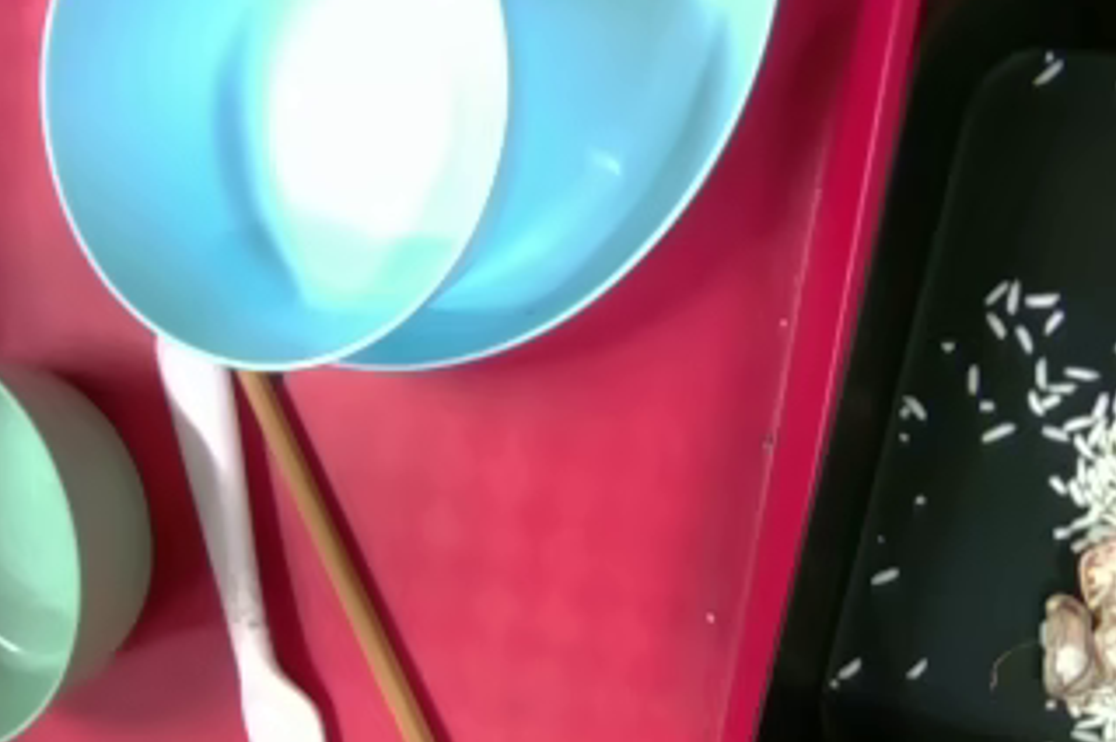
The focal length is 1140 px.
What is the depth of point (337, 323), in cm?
28.6
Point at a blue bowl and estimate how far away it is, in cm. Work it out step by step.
Location: (274, 22)
Edges: (47, 133), (502, 133)
Apparent span = 502 - 47 = 455 px
Real span ≈ 10.8 cm
Distance from the camera = focal length * real span / apparent span = 1140 * 10.8 / 455 = 27.1 cm
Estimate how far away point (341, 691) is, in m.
0.32
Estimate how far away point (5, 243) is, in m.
0.34
